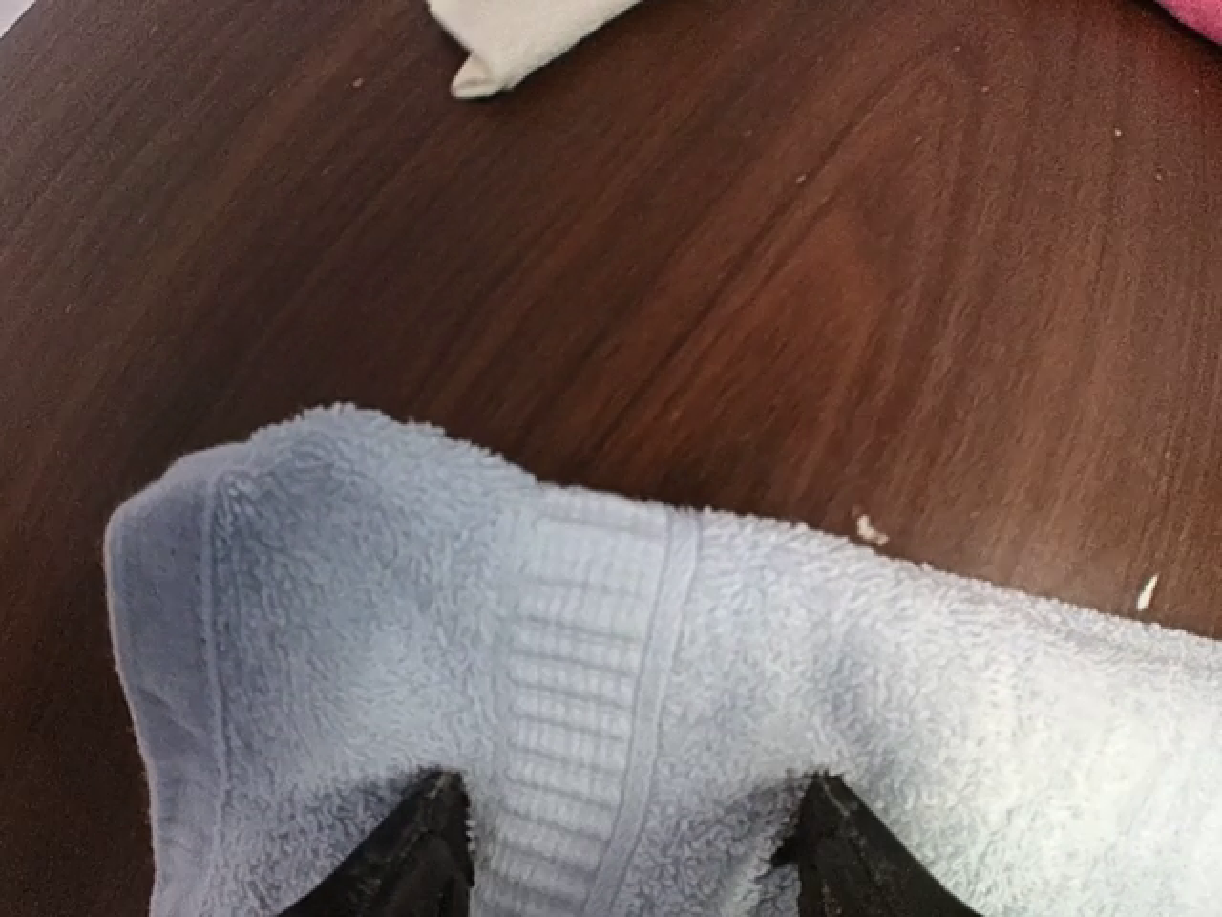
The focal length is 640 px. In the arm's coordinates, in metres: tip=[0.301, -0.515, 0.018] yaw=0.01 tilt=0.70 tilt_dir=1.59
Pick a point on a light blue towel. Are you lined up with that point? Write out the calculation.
Light blue towel: pixel (358, 602)
Where the gripper would land if lowered vertically: (633, 811)
Offset right in the picture ≈ -0.045 m
Offset up in the picture ≈ 0.031 m
Picture right, in the arm's axes = (cos(yaw), sin(yaw)) = (cos(0.01), sin(0.01)) = (1.000, 0.010)
Picture up, in the arm's axes = (-sin(yaw), cos(yaw)) = (-0.010, 1.000)
Move = offset right × picture right + offset up × picture up = -0.045 × (1.000, 0.010) + 0.031 × (-0.010, 1.000) = (-0.045, 0.031) m
Target = tip + move = (0.301, -0.515) + (-0.045, 0.031) = (0.256, -0.484) m
Length of the move = √((-0.045)² + 0.031²) = 0.055 m
Lined up (within 0.02 m)? 0.055 ≥ 0.02, so no
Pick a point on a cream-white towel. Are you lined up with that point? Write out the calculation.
Cream-white towel: pixel (510, 37)
Where the gripper would land if lowered vertically: (633, 811)
Offset right in the picture ≈ -0.029 m
Offset up in the picture ≈ 0.158 m
Picture right, in the arm's axes = (cos(yaw), sin(yaw)) = (cos(0.01), sin(0.01)) = (1.000, 0.010)
Picture up, in the arm's axes = (-sin(yaw), cos(yaw)) = (-0.010, 1.000)
Move = offset right × picture right + offset up × picture up = -0.029 × (1.000, 0.010) + 0.158 × (-0.010, 1.000) = (-0.031, 0.158) m
Target = tip + move = (0.301, -0.515) + (-0.031, 0.158) = (0.270, -0.357) m
Length of the move = √((-0.031)² + 0.158²) = 0.161 m
Lined up (within 0.02 m)? 0.161 ≥ 0.02, so no
